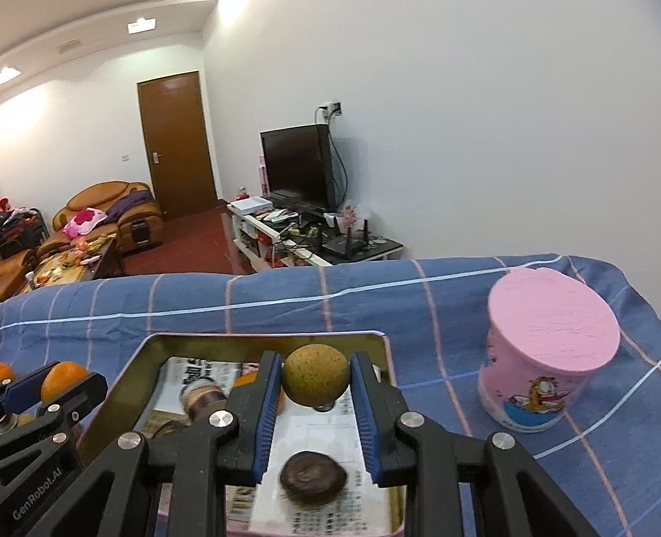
The z-distance from the camera to the whole pink cup at pixel [550, 356] is 135mm.
The vector from the surface at [215, 219] to the whole pink cup at pixel [550, 356] has a length of 3898mm.
The depth at the surface at [447, 51] is 818mm.
Relative to the camera, the brownish fruit at pixel [316, 374] sits at a depth of 107mm.
The straight-line distance between the brownish fruit at pixel [316, 374] and the surface at [150, 301] is 245mm.
In camera coordinates, the surface at [254, 101] has a depth of 2278mm.
The photo places the surface at [63, 312] at a depth of 271mm.
